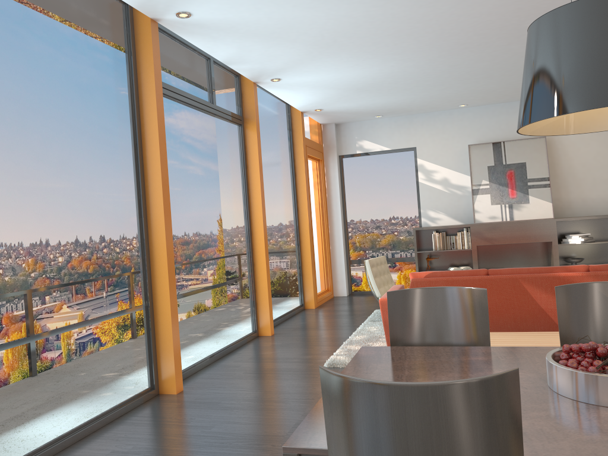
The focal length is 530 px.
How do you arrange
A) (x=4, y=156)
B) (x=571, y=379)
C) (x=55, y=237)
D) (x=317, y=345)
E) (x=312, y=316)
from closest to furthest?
(x=571, y=379) → (x=4, y=156) → (x=55, y=237) → (x=317, y=345) → (x=312, y=316)

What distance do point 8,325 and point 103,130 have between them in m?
1.61

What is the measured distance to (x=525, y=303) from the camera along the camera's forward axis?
170 inches

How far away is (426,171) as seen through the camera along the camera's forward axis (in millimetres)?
9229

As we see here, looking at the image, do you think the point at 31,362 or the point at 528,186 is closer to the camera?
the point at 31,362

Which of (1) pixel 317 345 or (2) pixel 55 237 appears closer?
(2) pixel 55 237

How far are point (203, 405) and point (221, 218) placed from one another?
2.32 meters

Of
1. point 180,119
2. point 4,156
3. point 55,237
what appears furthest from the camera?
point 180,119

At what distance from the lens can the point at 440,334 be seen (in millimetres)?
2631

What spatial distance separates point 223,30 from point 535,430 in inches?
169

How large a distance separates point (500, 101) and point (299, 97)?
3.54m

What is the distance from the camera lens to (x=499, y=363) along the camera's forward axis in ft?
7.02

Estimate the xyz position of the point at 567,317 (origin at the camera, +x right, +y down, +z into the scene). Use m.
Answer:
(1.21, 0.43, 2.41)

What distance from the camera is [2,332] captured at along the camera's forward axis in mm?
3039

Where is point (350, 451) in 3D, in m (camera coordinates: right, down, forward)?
(0.11, 0.54, 1.25)

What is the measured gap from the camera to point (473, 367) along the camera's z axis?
2.11 metres

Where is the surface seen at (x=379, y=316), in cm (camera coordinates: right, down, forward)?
(96, 119, 673)

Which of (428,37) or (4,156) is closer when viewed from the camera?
(4,156)

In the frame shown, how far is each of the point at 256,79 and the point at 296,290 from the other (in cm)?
333

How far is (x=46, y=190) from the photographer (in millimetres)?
3432

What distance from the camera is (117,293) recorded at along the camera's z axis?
4.04m

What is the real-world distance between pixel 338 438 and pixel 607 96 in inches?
47.6

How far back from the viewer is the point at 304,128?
8904 millimetres
